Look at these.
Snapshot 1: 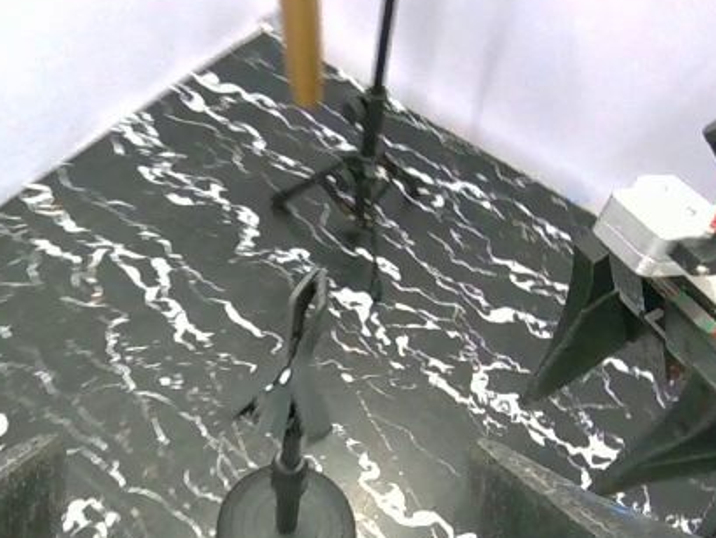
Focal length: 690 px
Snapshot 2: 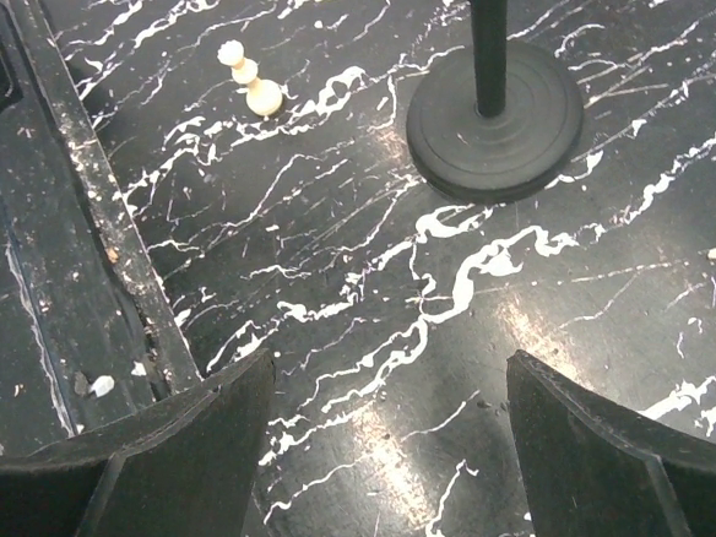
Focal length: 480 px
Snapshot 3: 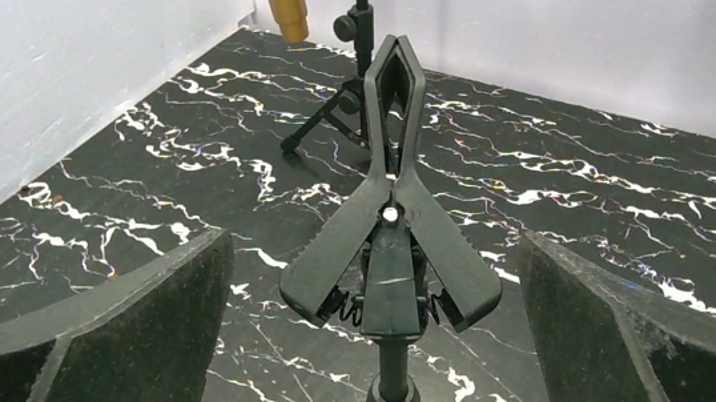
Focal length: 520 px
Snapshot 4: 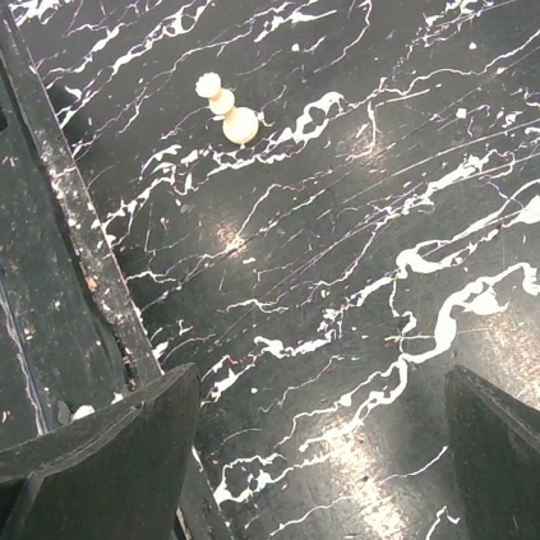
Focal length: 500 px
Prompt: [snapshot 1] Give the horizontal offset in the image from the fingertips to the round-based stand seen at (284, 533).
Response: right 0.4 inches

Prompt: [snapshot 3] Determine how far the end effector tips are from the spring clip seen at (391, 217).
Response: about 1.0 inches

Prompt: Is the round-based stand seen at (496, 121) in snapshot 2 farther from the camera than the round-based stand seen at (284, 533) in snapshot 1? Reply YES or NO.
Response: NO

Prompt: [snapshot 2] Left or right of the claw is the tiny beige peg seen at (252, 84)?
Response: left

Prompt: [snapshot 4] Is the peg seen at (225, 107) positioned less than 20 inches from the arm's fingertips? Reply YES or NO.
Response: YES

